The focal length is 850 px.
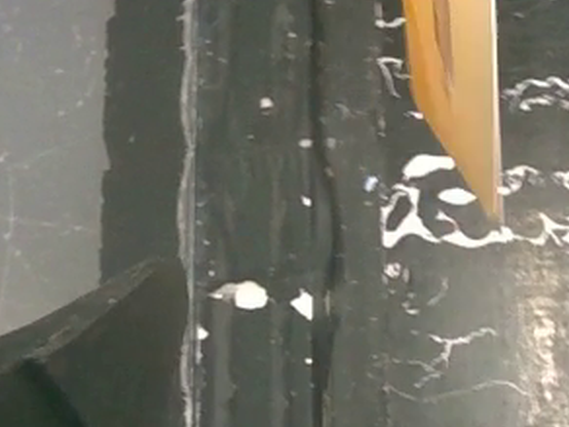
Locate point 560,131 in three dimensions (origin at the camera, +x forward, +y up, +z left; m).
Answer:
(0.333, 0.033, -0.113)

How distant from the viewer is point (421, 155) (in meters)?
0.364

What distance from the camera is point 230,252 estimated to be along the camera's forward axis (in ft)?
1.354

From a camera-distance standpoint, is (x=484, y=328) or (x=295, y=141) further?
(x=295, y=141)

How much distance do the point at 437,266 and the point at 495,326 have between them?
36 millimetres

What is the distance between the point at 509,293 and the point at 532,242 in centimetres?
2.3

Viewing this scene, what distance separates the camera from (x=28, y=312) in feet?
1.540

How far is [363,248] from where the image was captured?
1.238ft

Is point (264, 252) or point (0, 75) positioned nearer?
point (264, 252)

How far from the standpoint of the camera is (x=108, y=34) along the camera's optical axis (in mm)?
459

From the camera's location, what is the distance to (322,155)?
39.3 centimetres

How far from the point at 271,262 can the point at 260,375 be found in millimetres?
52

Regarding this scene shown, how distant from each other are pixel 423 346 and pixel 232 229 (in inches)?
4.38

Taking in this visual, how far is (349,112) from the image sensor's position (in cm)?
38.7

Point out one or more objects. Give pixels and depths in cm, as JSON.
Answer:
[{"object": "orange credit card", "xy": [458, 20], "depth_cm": 16.1}]

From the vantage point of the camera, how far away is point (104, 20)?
462 millimetres

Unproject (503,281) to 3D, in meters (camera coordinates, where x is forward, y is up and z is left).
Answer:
(0.341, -0.028, -0.090)

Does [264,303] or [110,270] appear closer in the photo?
[264,303]
